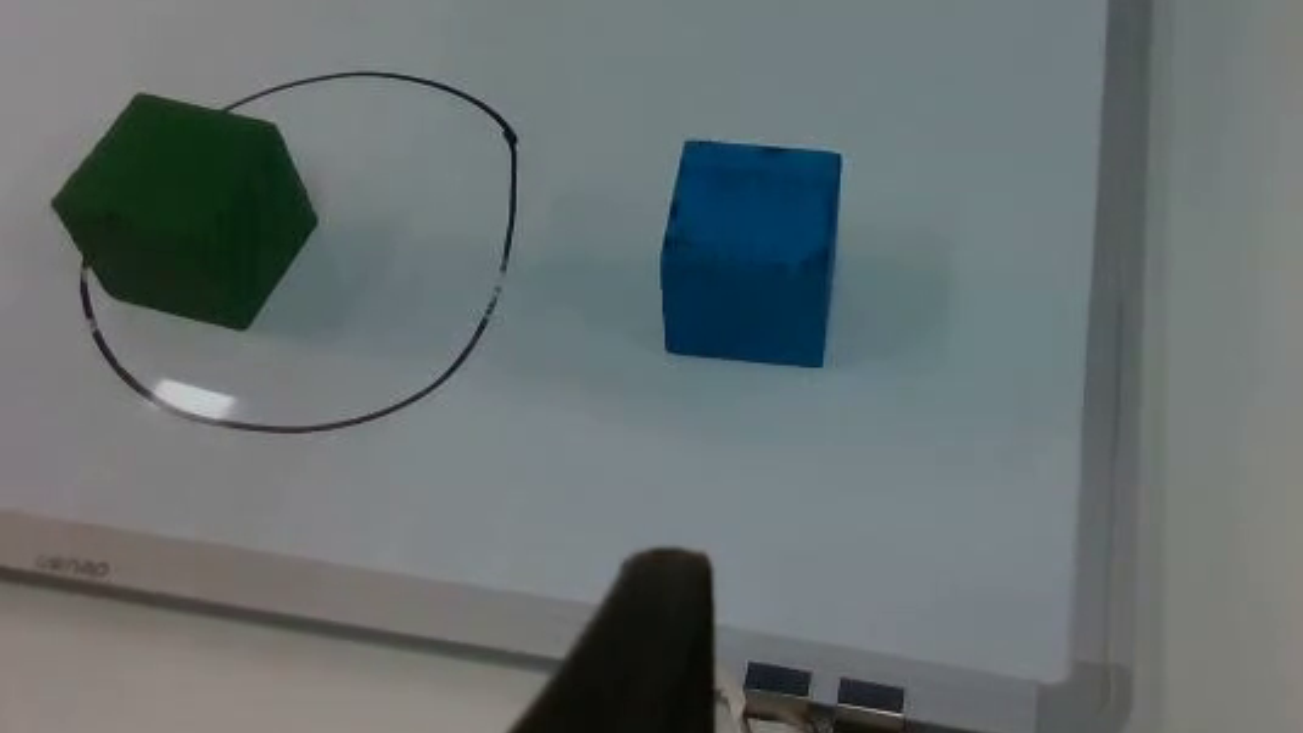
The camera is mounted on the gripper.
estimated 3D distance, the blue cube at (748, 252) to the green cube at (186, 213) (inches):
7
